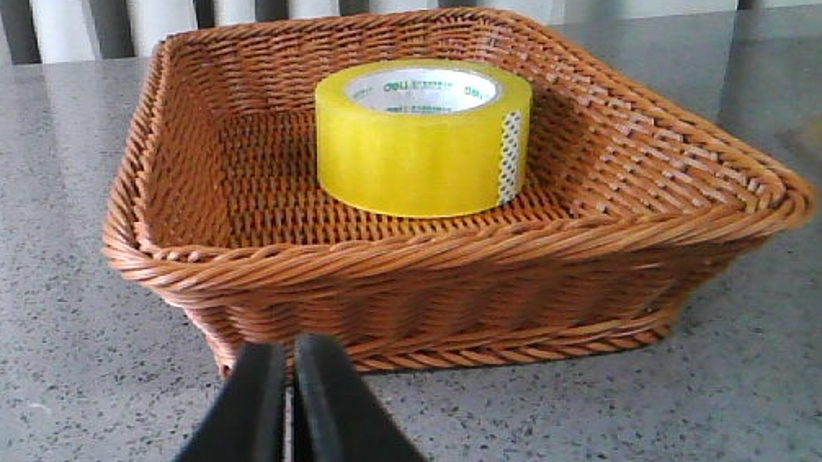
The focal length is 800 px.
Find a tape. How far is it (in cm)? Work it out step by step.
Position in the image: (422, 136)
Opposite edges: (317, 137), (527, 137)
Apparent size = 527 - 317 = 210 px
True size ≈ 10.7 cm
Depth = focal length * true size / apparent size = 800 * 10.7 / 210 = 40.8 cm
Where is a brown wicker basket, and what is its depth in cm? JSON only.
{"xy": [639, 201], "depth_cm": 35.2}
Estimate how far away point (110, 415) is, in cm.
29.5
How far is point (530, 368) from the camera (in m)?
0.304
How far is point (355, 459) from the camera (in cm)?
7.8
